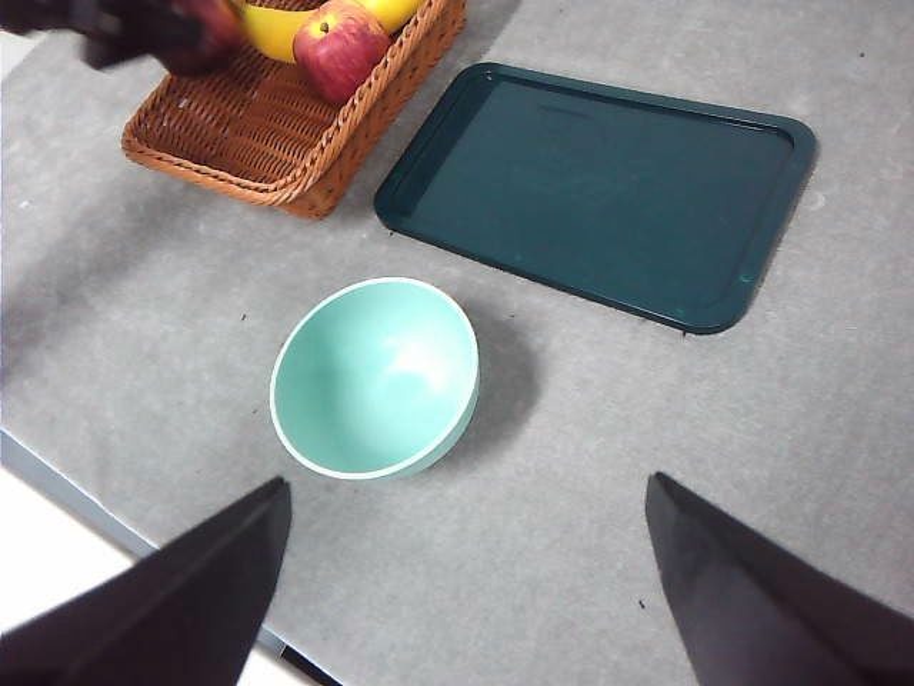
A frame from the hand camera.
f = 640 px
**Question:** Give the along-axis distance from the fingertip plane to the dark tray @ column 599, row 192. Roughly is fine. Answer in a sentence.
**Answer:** The approach-axis offset between the TCP and the dark tray @ column 599, row 192 is 0.33 metres.

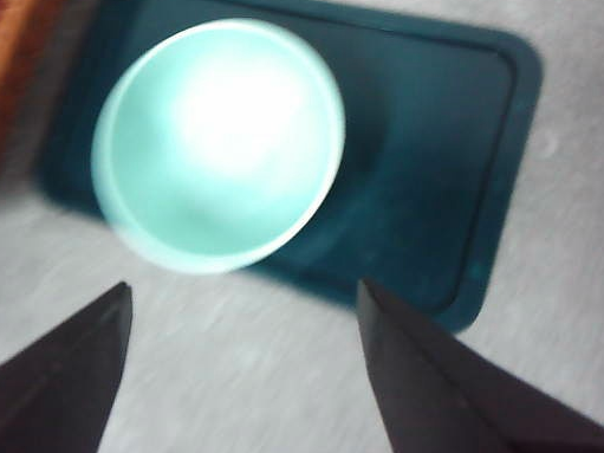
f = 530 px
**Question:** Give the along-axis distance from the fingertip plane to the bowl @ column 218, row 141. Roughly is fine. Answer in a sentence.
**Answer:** The approach-axis offset between the TCP and the bowl @ column 218, row 141 is 0.20 metres.

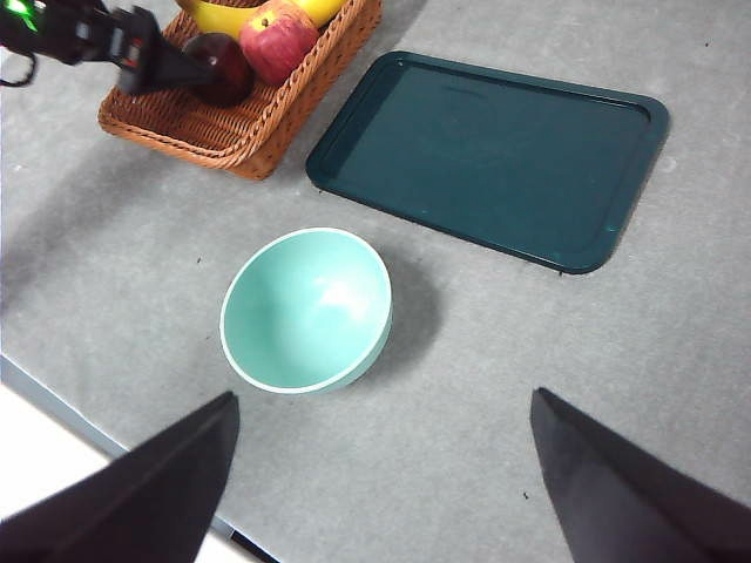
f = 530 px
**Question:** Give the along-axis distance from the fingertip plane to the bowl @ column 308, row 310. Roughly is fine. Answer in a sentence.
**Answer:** The approach-axis offset between the TCP and the bowl @ column 308, row 310 is 0.27 metres.

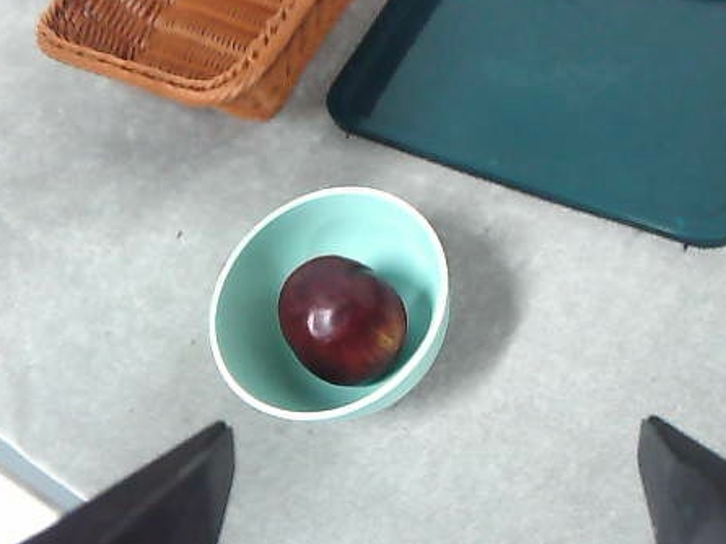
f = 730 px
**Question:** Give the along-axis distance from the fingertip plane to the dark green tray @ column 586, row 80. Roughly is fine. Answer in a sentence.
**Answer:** The approach-axis offset between the TCP and the dark green tray @ column 586, row 80 is 0.33 metres.

